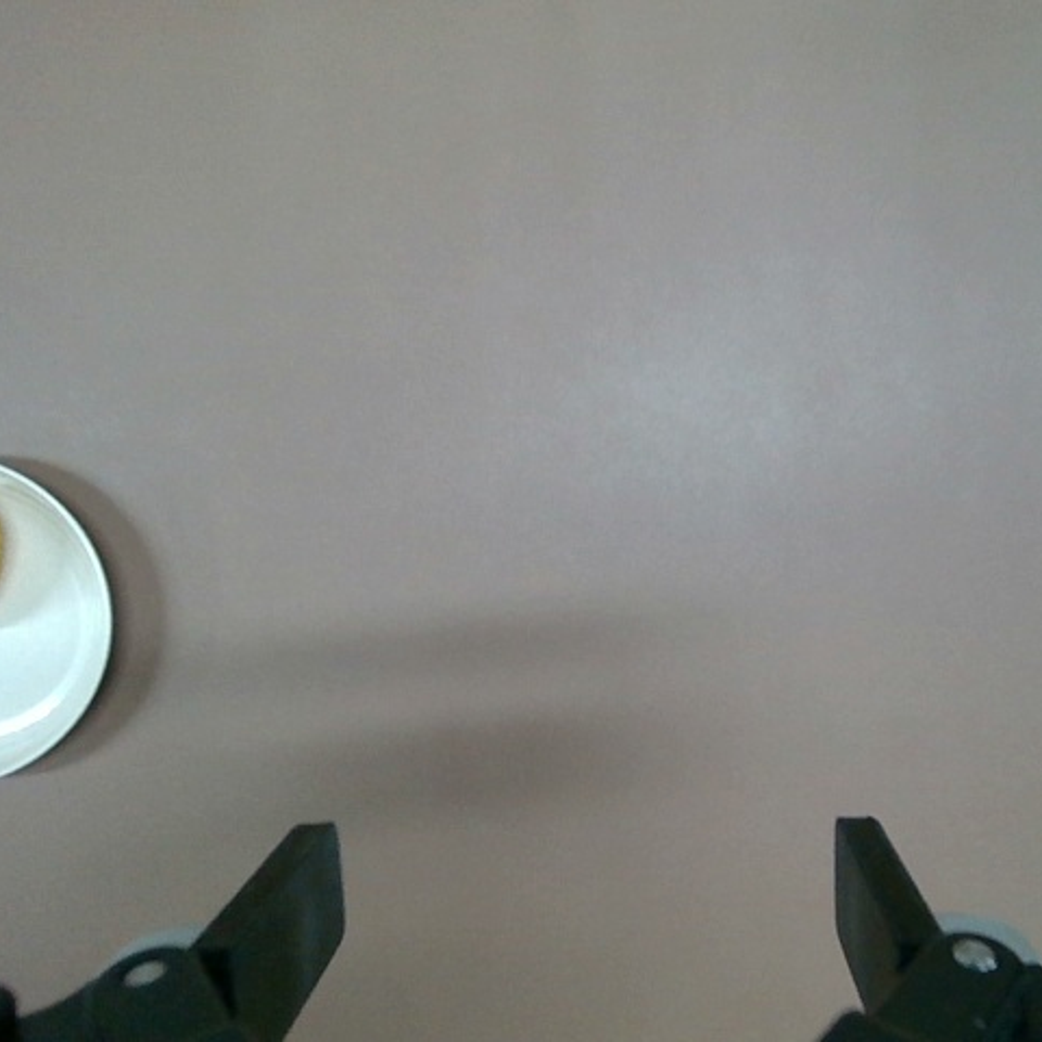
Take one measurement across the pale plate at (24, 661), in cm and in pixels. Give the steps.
True size ≈ 16.3 cm
Edges: (29, 480), (29, 763)
Size in pixels = 763 - 480 = 283 px
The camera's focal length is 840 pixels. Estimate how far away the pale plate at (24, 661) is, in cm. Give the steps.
Depth = focal length × true size / size in pixels = 840 × 16.3 / 283 = 48.4 cm
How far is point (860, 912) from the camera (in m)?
0.131
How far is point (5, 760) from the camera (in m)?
0.479
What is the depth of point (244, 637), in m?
0.505
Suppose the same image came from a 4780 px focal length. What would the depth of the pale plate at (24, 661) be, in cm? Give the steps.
Depth = focal length × true size / size in pixels = 4780 × 16.3 / 283 = 275.3 cm
